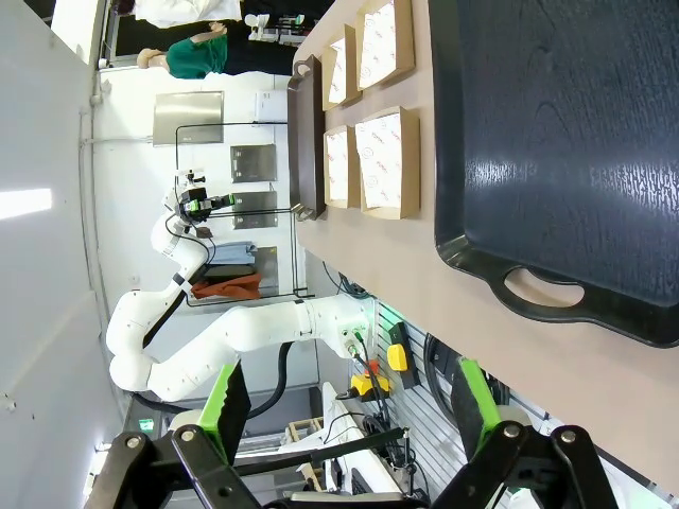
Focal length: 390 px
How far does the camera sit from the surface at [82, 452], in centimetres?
around 256.9 cm
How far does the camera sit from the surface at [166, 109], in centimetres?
around 385.7 cm
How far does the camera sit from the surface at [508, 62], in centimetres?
around 29.1 cm
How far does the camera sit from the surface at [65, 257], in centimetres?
around 292.3 cm
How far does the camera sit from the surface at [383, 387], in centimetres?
around 95.9 cm
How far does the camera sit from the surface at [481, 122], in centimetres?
around 34.1 cm
